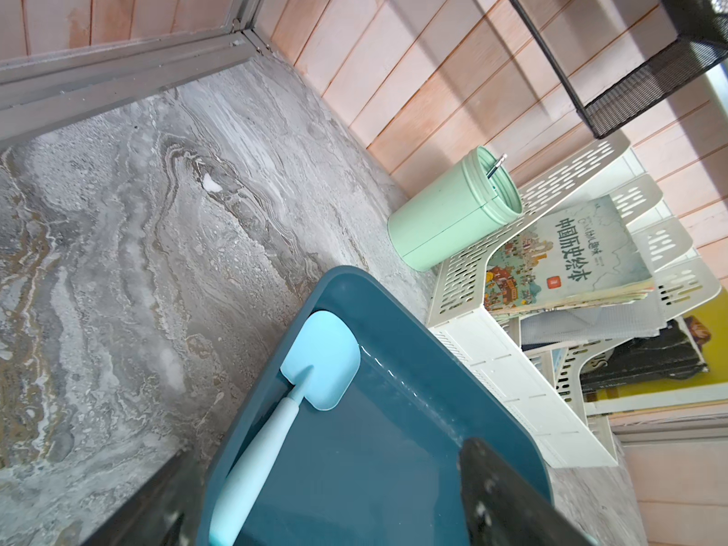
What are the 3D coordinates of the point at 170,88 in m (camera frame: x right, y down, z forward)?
(-0.214, -0.190, 0.319)

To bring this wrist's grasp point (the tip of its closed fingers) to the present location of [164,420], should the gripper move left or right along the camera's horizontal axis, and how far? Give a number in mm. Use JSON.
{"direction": "left", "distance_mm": 130}

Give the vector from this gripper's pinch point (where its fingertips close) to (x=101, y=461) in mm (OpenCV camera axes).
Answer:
(-151, 56, 75)

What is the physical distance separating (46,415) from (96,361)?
0.036m

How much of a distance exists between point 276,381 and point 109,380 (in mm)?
121

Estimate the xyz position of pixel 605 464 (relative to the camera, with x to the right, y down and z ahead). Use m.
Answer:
(0.343, 0.258, 0.473)

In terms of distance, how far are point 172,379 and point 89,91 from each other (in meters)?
0.264

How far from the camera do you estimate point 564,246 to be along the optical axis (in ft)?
1.483

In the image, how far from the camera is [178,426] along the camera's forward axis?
0.203 meters

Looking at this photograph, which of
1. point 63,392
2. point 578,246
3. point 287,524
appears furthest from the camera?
point 578,246

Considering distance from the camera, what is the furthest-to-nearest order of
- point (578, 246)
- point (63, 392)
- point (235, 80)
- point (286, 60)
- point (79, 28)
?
point (286, 60), point (578, 246), point (235, 80), point (79, 28), point (63, 392)

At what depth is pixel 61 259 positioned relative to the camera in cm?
19.4

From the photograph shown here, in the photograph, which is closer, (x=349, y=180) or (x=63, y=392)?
(x=63, y=392)

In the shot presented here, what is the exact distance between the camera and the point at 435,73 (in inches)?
19.65

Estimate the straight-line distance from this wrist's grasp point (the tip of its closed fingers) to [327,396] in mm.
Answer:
200

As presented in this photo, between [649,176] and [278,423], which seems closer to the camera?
[278,423]

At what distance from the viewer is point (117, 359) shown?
0.636 ft

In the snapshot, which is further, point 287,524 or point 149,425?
point 287,524

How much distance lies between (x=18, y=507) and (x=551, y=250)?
562 millimetres

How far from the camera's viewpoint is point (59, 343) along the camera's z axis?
0.579 ft

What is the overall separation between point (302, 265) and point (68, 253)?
20.2 cm

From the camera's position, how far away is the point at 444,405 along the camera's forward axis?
367 millimetres

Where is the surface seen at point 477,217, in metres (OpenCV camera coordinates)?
(0.140, -0.065, 0.406)

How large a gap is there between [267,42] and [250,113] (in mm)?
210

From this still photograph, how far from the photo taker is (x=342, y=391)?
29.5 centimetres

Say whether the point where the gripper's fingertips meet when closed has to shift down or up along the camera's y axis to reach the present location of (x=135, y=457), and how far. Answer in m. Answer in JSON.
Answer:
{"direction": "down", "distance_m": 0.060}

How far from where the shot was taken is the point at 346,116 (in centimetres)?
56.6
